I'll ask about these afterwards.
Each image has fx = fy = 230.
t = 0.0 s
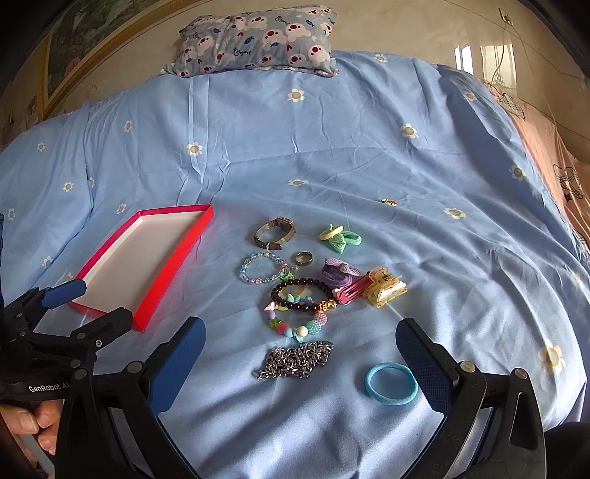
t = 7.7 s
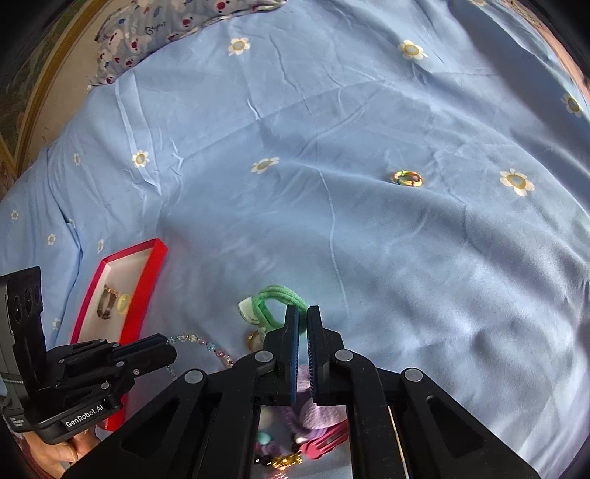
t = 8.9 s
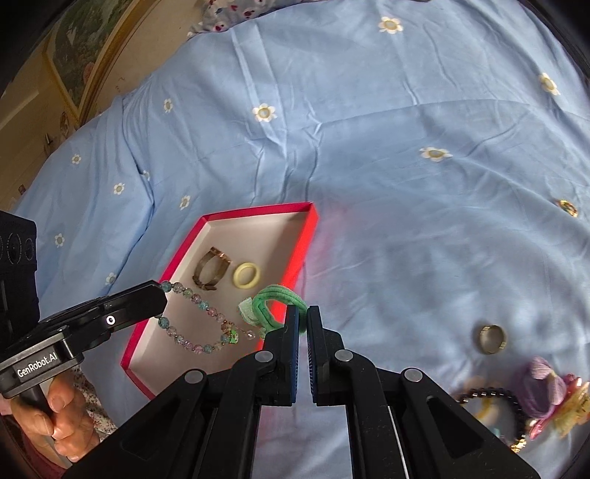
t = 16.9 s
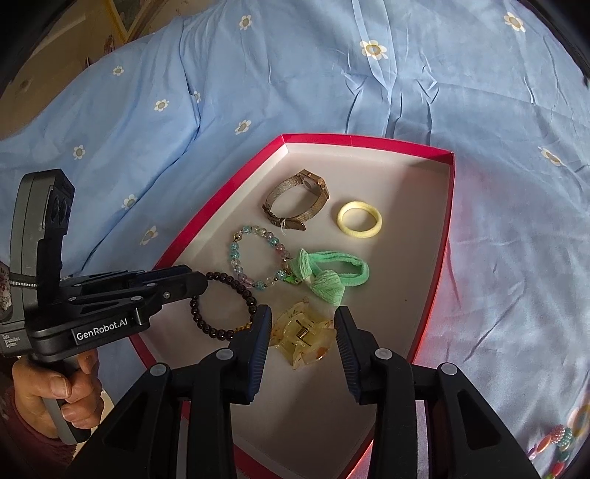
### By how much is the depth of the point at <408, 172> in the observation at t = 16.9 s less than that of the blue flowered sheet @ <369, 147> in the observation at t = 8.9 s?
130 mm

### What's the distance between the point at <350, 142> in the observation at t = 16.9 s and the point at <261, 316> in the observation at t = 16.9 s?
207 mm

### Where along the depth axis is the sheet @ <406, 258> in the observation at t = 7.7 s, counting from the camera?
149 mm

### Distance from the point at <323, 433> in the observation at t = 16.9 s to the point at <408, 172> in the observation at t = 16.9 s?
226 mm

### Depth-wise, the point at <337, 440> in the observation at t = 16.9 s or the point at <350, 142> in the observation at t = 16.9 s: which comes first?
the point at <337, 440> in the observation at t = 16.9 s

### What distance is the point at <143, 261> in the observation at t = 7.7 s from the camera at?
312 mm

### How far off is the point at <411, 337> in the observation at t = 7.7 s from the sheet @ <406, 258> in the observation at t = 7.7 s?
55 mm

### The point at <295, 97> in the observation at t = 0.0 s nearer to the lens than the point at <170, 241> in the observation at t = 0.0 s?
no

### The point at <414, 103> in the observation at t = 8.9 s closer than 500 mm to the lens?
yes

